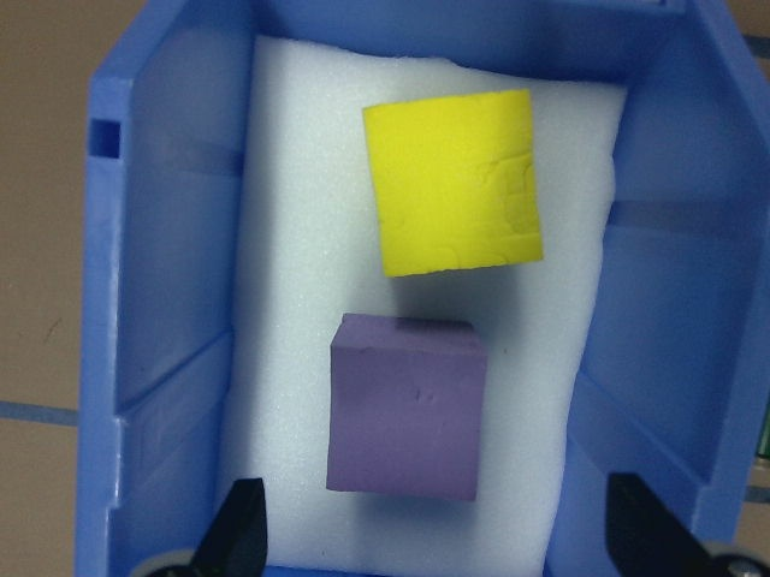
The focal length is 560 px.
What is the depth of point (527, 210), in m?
0.200
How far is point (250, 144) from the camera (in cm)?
25.9
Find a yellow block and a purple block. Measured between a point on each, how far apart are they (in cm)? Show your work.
Yellow block: pixel (454, 182), depth ~ 20.0 cm
Purple block: pixel (408, 405), depth ~ 21.2 cm
Difference across the image ~ 8.4 cm
Depth difference = 21.2 - 20.0 = 1.2 cm
Straight-line distance = sqrt(difference across the image**2 + depth difference**2) = sqrt(8.4**2 + 1.2**2) = 8.5 cm
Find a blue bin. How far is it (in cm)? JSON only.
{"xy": [169, 301], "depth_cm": 20.0}
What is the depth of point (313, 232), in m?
0.264
